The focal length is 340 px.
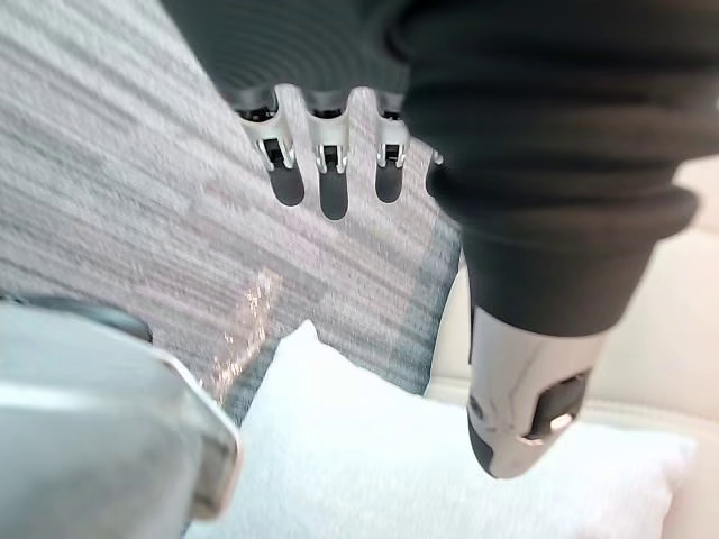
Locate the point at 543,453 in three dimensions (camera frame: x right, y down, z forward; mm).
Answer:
(40, 40, 78)

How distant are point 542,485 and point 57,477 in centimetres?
25.2

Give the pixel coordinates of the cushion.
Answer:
[427,472]

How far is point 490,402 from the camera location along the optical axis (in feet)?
0.24

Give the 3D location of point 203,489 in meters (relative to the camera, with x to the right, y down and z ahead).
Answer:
(-0.055, 0.071, 0.115)

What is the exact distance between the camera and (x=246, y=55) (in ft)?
0.23

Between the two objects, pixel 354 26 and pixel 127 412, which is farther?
pixel 127 412

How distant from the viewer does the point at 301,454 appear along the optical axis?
11.35 inches

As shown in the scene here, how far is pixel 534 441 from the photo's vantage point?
74 mm

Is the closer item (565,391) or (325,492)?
(565,391)

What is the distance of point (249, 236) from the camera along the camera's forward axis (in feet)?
1.45

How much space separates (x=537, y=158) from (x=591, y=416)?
0.35 m

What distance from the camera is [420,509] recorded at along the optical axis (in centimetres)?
22.7

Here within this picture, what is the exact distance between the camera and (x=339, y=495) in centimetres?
25.2

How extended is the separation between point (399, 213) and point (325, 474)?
460 millimetres

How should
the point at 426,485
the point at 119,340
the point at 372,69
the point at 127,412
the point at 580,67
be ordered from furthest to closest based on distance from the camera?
the point at 426,485, the point at 119,340, the point at 127,412, the point at 372,69, the point at 580,67

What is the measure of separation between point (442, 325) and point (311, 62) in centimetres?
51.0

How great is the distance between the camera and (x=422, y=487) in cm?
23.7
